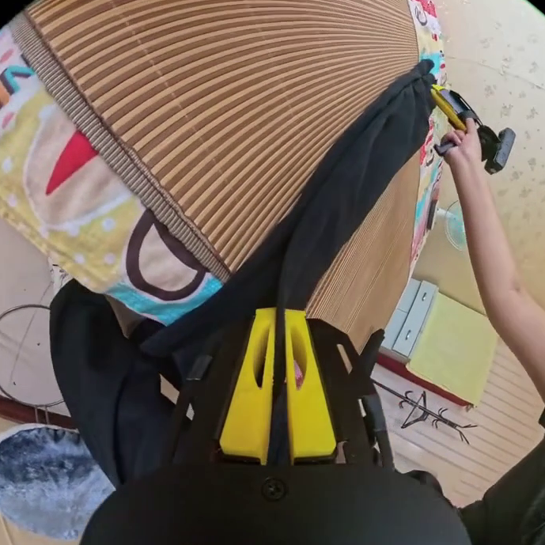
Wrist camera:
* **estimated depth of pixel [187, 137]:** 0.177 m
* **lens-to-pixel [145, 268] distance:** 0.189 m
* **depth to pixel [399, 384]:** 2.337 m
